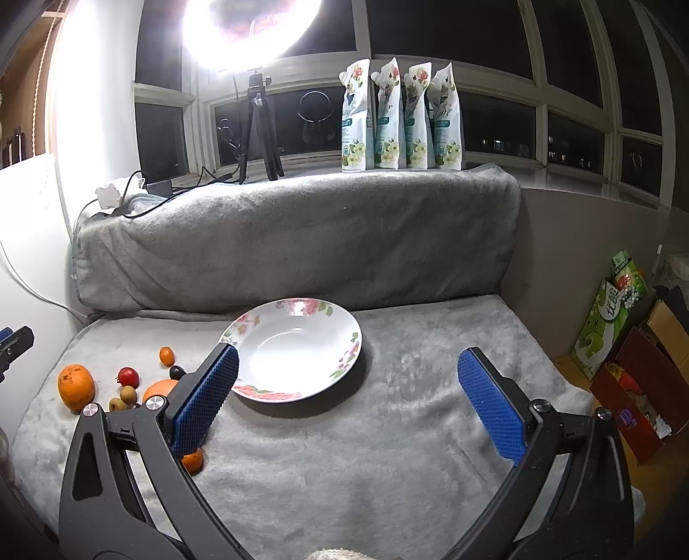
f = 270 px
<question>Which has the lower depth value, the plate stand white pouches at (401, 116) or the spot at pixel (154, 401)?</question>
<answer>Depth-wise, of the plate stand white pouches at (401, 116) and the spot at pixel (154, 401), the nearer is the spot at pixel (154, 401).</answer>
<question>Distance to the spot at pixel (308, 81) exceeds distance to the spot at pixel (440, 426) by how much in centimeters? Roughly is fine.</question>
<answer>The distance from the camera to the spot at pixel (308, 81) exceeds that to the spot at pixel (440, 426) by 64 cm.</answer>
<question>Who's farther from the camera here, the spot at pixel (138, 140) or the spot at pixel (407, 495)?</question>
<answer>When the spot at pixel (138, 140) and the spot at pixel (407, 495) are compared by camera distance, the farther is the spot at pixel (138, 140).</answer>
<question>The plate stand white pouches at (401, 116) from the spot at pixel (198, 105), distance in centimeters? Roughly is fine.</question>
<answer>The Euclidean distance from the plate stand white pouches at (401, 116) to the spot at pixel (198, 105) measures 94 cm.</answer>
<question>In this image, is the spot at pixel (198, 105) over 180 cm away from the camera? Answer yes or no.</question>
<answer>no</answer>
